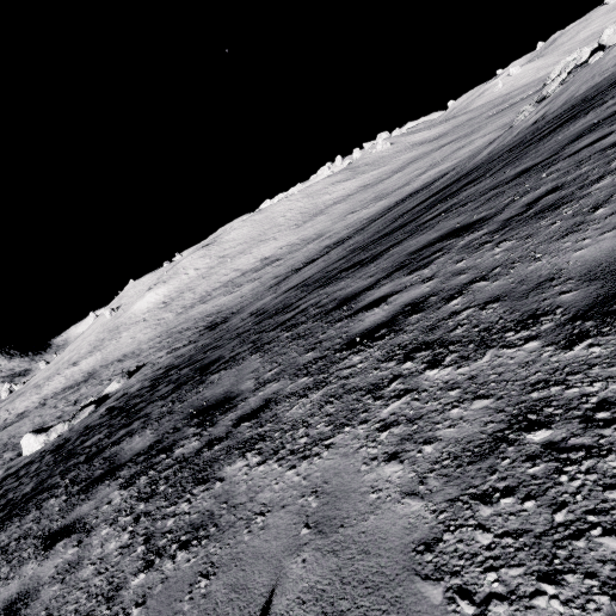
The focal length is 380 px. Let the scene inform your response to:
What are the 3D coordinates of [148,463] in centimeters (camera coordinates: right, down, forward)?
(-176, 172, 414)

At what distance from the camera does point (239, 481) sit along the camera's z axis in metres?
2.49

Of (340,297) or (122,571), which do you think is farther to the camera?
(340,297)

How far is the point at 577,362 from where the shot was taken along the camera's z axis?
5.43 ft

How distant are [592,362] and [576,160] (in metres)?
4.86

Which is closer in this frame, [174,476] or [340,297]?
[174,476]

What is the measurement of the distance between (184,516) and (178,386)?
20.9ft

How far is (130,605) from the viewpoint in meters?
1.94

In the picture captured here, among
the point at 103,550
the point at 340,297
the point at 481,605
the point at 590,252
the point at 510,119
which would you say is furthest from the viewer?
the point at 510,119

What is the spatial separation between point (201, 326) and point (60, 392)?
2896 cm

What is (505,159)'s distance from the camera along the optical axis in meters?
10.2

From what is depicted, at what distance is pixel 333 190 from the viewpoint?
76.1m

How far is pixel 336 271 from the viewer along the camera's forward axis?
10.6 metres

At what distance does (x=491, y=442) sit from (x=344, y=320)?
129 inches

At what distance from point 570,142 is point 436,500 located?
7.61 meters

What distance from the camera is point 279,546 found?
5.55ft

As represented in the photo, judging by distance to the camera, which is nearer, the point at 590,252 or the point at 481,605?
the point at 481,605

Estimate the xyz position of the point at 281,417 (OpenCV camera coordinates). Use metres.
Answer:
(-0.22, 0.90, 3.09)

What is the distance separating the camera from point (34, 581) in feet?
9.87

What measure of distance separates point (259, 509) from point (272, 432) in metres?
0.86

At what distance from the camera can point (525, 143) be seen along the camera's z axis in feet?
34.2

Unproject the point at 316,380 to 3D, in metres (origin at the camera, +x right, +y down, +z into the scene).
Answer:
(0.08, 0.65, 3.38)

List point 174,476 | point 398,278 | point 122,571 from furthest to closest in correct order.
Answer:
point 398,278 > point 174,476 > point 122,571
